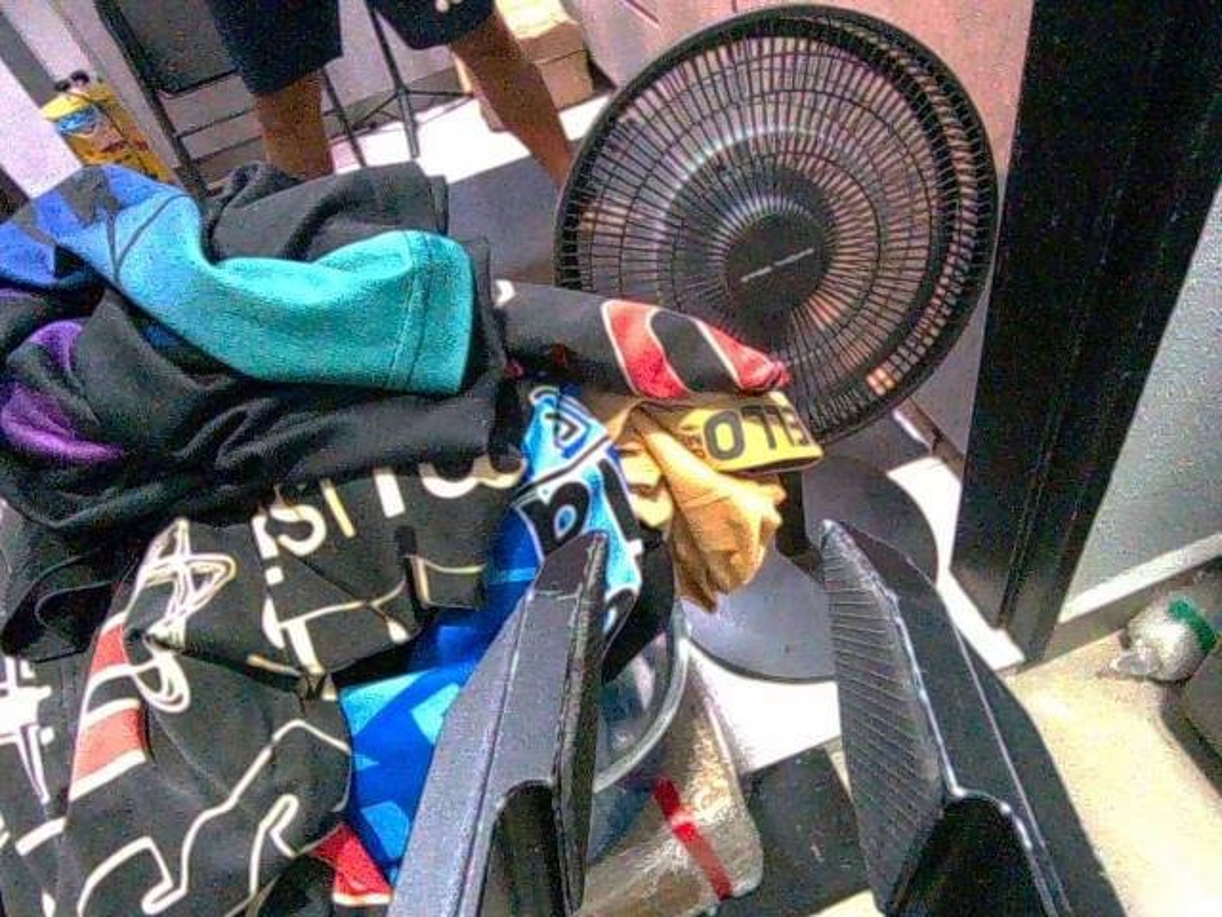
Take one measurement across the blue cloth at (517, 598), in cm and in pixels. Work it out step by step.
Real span ≈ 16.8 cm
Endpoints: (364, 841), (612, 449)
Span in the image = sqrt((612 - 364)^2 + (841 - 449)^2) = 464 px
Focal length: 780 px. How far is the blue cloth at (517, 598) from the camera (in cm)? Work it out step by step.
Distance from the camera = focal length * real span / span in the image = 780 * 16.8 / 464 = 28.2 cm
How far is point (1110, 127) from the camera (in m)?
0.459
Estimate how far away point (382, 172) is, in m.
0.291
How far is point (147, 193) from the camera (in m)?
0.273
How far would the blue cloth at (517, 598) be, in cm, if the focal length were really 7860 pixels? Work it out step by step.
Distance from the camera = focal length * real span / span in the image = 7860 * 16.8 / 464 = 284.6 cm
